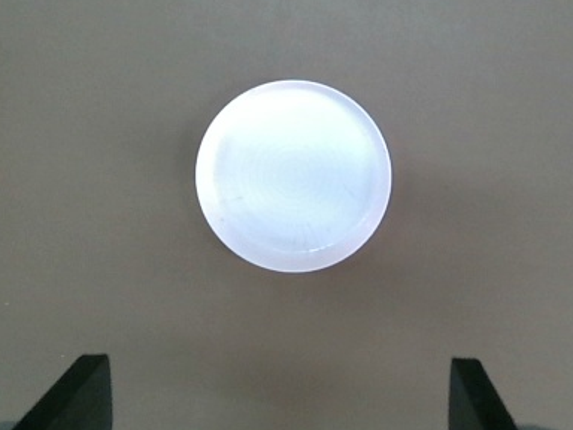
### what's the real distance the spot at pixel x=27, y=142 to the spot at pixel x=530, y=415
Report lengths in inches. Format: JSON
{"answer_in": 22.9}

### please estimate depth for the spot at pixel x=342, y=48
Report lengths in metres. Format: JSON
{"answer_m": 0.529}

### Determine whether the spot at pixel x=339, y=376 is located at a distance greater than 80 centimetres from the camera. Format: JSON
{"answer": false}

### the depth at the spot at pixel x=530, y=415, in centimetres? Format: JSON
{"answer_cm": 60.5}

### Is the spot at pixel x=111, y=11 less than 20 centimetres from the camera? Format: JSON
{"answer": false}

